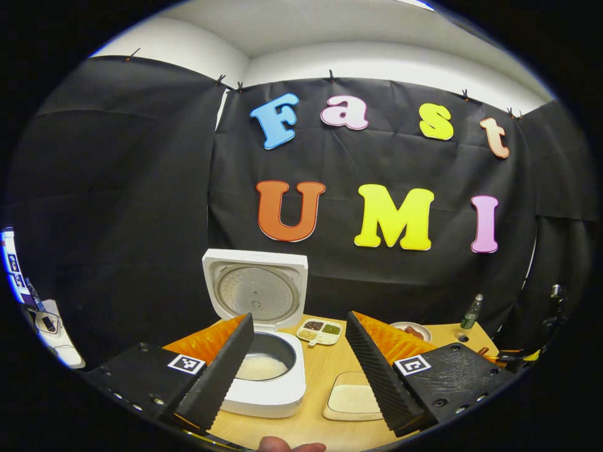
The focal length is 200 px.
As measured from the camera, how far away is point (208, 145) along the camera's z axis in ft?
2.853

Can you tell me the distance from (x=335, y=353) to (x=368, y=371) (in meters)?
0.591

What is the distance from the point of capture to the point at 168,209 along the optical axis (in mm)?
741

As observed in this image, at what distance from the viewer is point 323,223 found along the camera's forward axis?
860mm

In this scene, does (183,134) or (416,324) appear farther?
(183,134)

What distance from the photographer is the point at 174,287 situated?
77.0 centimetres

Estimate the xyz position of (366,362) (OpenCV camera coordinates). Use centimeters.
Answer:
(3.7, 9.0, 8.7)

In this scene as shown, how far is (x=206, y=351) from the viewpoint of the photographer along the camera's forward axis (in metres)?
0.079

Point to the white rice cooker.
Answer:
(265, 389)

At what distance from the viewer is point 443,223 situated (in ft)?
2.359

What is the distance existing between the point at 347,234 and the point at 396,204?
10.19 inches

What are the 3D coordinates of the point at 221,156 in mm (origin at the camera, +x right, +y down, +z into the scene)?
(-411, -407, 913)

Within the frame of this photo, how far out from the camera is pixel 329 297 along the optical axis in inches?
33.31

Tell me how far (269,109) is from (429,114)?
805 millimetres

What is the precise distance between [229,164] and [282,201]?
35.5 cm

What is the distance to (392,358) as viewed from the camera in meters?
0.071

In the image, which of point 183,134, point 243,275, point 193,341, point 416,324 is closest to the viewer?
point 193,341

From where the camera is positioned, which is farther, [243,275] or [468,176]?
[468,176]
